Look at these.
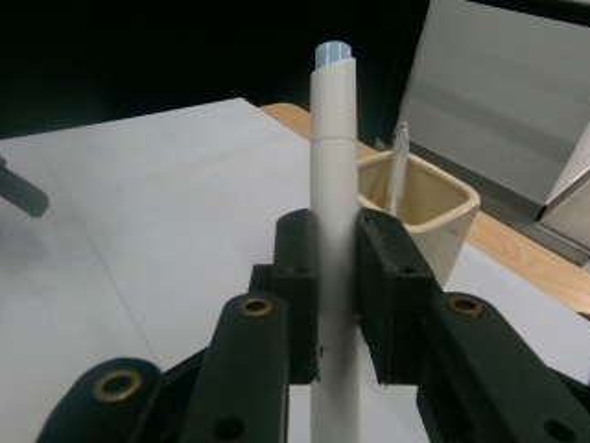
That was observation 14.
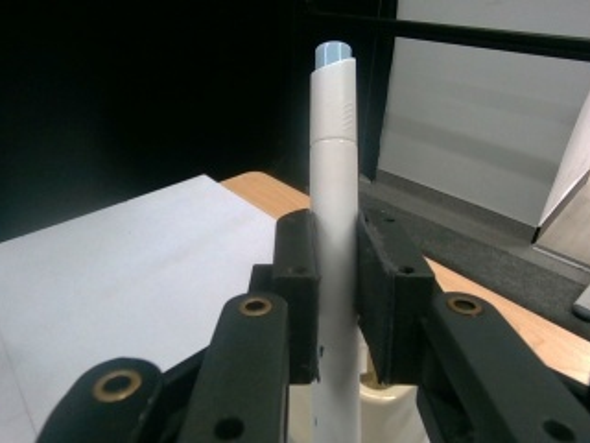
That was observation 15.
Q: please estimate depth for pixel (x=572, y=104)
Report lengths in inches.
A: 51.1
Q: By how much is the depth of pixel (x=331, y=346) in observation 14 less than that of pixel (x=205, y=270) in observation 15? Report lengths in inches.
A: 12.8
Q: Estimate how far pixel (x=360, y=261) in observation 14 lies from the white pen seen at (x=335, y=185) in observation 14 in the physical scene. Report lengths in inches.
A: 0.8
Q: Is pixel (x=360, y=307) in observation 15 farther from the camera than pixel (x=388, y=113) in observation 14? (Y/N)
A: N
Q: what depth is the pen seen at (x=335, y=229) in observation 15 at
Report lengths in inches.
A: 3.8
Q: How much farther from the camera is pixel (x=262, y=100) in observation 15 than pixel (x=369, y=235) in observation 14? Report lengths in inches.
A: 45.9
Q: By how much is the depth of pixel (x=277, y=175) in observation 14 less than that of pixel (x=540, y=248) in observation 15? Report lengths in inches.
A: 42.3
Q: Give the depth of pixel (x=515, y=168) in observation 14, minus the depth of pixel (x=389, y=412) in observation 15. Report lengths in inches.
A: 55.8
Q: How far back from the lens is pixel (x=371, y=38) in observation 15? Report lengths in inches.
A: 48.1
